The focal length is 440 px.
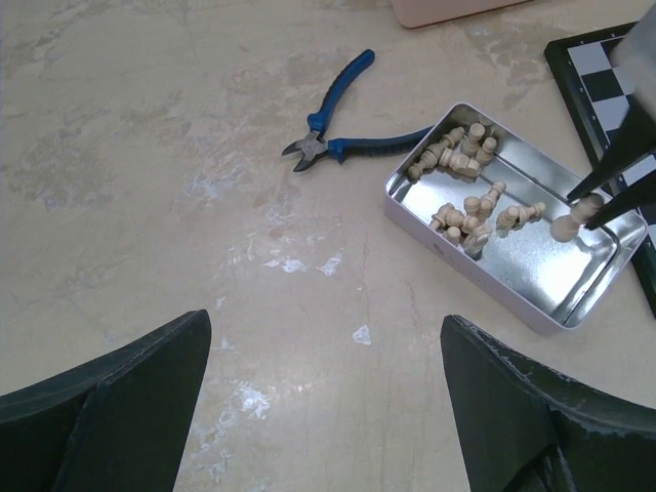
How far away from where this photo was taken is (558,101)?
1.415 feet

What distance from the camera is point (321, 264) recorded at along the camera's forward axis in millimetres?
413

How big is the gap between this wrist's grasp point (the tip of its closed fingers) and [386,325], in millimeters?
252

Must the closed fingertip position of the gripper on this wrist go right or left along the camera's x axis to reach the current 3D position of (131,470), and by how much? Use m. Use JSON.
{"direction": "left", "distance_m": 0.041}

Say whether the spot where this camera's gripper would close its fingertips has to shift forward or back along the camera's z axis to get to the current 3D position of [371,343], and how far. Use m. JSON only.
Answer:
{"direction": "forward", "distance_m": 0.239}

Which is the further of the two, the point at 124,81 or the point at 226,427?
the point at 124,81

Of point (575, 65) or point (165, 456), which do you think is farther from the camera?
point (575, 65)

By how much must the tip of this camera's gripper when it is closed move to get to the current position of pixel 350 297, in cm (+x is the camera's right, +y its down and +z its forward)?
(2.1, 2.2, 25.3)

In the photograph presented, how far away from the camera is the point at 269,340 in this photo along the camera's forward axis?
39.9cm

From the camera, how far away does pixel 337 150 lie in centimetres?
42.0

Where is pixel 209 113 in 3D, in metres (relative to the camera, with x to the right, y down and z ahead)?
(-0.125, -0.141, 0.475)

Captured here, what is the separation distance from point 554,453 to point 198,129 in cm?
46.4

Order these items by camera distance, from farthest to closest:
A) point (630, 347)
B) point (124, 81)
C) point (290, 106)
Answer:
1. point (124, 81)
2. point (290, 106)
3. point (630, 347)

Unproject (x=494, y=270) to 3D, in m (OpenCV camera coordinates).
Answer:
(0.150, 0.022, 0.390)

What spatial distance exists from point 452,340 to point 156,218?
0.382 meters

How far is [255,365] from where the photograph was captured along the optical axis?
394mm

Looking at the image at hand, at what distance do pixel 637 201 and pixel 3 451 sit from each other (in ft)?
0.859

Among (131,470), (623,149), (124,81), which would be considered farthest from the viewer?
(124,81)

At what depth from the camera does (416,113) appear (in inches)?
17.57

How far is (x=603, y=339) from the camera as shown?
36.4 centimetres

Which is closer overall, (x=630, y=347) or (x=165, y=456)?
(x=165, y=456)

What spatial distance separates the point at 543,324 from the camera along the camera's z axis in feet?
1.142

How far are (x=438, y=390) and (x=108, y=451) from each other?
0.326m

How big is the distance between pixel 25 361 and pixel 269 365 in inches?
9.17

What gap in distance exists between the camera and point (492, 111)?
17.21 inches

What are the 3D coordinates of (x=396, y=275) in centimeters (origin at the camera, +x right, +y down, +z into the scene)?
(6.2, 2.7, 40.2)

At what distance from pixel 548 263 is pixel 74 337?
1.450ft
